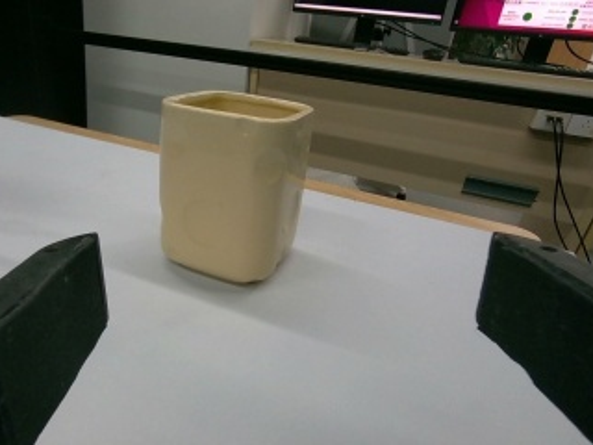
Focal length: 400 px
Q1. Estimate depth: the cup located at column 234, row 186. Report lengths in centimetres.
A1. Approx. 22.5 cm

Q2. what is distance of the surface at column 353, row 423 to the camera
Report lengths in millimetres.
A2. Approx. 178 mm

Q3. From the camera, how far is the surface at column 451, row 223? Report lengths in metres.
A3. Approx. 0.414 m

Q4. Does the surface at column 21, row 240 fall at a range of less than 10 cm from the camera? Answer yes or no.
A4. No

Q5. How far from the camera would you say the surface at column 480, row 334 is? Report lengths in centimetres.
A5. Approx. 25.2 cm

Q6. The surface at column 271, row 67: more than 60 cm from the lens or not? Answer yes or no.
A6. Yes

